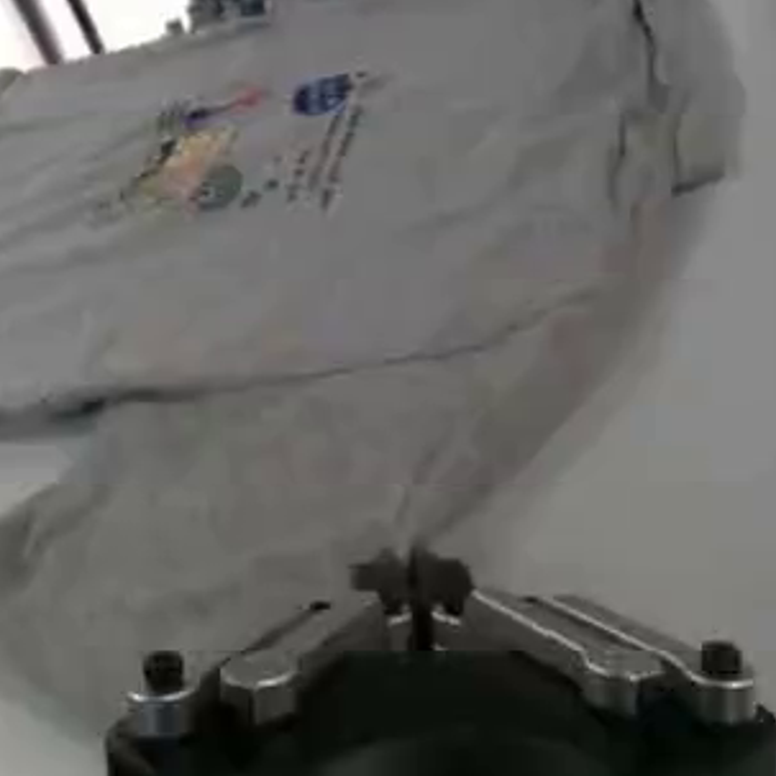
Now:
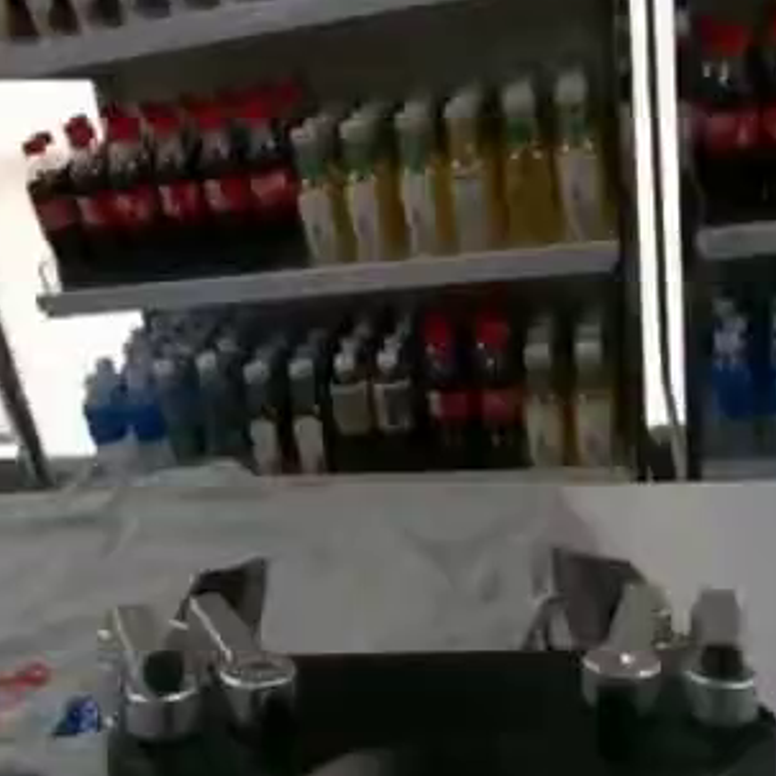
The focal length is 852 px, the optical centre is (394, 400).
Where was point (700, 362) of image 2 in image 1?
out of view
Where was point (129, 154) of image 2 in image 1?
out of view
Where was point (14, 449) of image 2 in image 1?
hidden
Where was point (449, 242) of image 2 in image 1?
out of view
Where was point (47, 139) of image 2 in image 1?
out of view
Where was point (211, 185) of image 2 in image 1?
out of view
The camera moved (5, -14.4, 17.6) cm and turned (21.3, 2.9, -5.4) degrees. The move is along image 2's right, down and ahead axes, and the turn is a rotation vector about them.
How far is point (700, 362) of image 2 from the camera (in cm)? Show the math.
In image 1: out of view, so can't triangulate
Estimated depth ≈ 108.9 cm
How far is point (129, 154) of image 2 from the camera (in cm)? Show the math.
In image 1: out of view, so can't triangulate
Estimated depth ≈ 124.1 cm
